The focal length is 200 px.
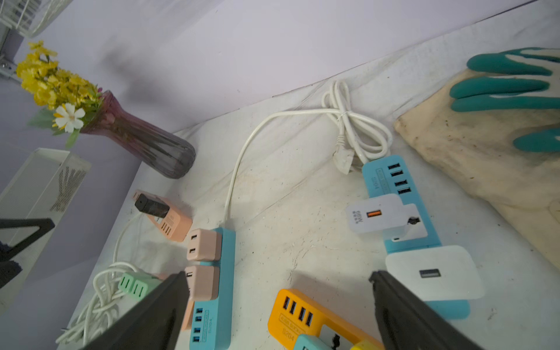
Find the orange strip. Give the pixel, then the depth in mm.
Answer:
(291, 321), 227 mm

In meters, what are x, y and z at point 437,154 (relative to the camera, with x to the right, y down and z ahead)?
(0.195, -0.019, 0.236)

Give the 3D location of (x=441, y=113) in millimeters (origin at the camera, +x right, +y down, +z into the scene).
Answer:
(219, -71, 261)

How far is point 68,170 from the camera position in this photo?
50.0 centimetres

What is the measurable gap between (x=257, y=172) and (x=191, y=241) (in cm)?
16.7

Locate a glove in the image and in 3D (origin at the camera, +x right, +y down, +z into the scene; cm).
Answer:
(502, 103), at (24.9, -7.0, 21.6)

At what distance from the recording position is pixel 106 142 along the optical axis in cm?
68.7

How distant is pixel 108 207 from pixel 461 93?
93.5 centimetres

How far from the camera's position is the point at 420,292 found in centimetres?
14.3

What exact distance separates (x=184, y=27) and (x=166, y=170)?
29.8 cm

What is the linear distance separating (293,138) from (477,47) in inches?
11.65

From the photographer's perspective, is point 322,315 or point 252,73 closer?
point 322,315

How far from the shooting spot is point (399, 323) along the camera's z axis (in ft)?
0.26

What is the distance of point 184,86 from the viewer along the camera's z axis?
18.81 inches

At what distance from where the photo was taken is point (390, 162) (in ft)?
0.80

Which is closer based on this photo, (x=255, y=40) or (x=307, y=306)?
(x=307, y=306)

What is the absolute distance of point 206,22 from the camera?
1.131ft

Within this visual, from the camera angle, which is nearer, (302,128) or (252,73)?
(302,128)

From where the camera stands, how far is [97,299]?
1.576 ft
